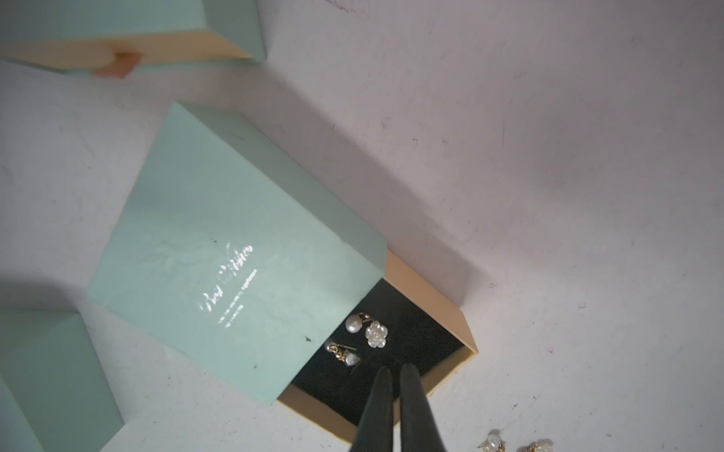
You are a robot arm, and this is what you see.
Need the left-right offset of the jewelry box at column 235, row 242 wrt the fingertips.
0.058 meters to the left
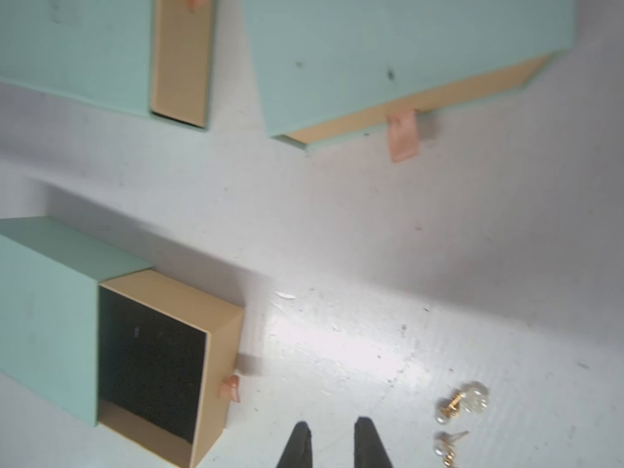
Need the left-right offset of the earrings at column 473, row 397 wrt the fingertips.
0.074 meters to the right
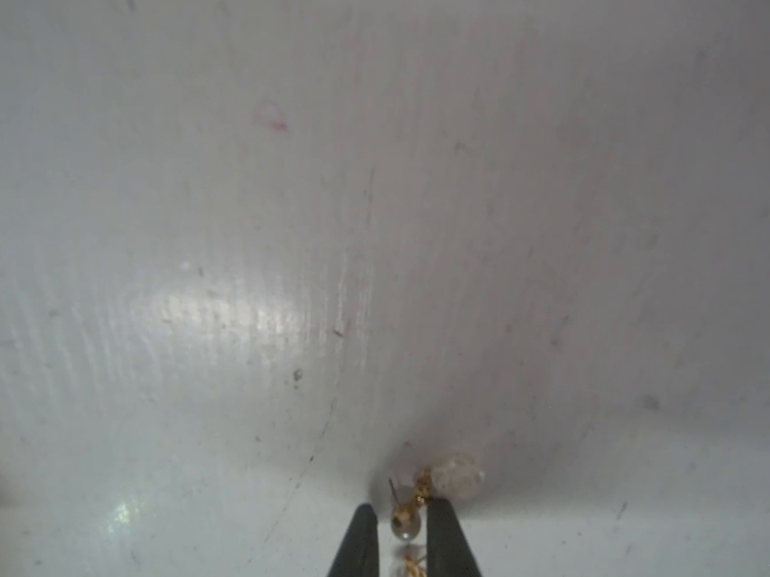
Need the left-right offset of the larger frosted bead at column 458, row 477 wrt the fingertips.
0.018 meters to the right
